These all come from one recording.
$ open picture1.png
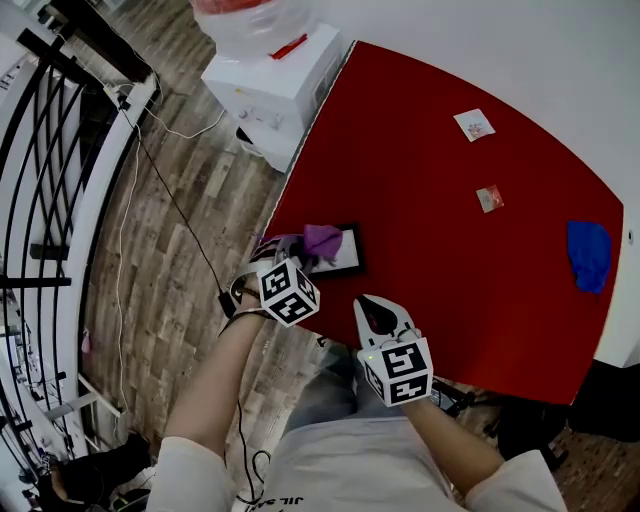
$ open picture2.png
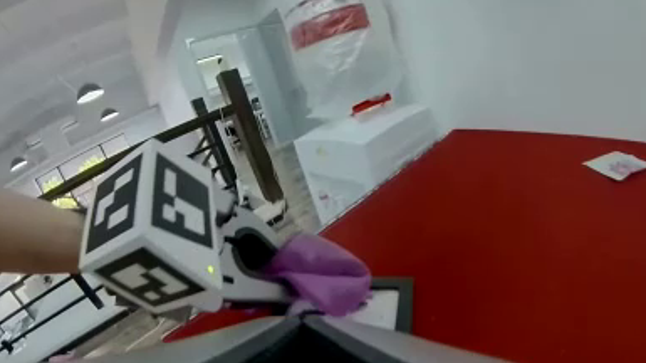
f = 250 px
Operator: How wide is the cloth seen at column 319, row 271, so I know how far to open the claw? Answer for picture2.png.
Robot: 0.061 m
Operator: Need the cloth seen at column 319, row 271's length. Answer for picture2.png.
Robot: 0.099 m
